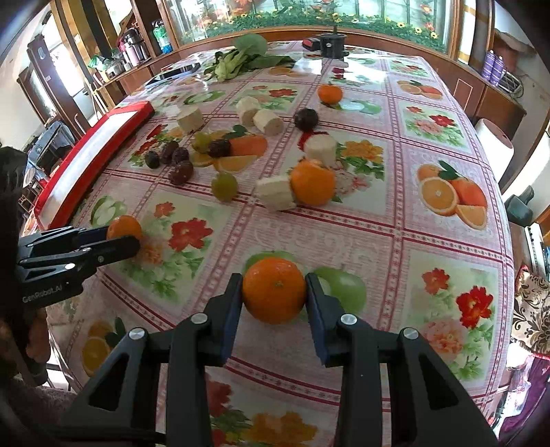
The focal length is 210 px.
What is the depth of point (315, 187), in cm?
14.4
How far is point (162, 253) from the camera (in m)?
0.163
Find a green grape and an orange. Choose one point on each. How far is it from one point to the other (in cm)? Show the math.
Green grape: pixel (224, 183), depth ≈ 16.5 cm
Orange: pixel (274, 284), depth ≈ 10.0 cm
Gap in the image plane ≈ 7.4 cm
Depth gap = 16.5 − 10.0 = 6.5 cm
Straight-line distance = √(gap in the image plane² + depth gap²) = √(7.4² + 6.5²) = 9.8 cm
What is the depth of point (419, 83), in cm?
25.3
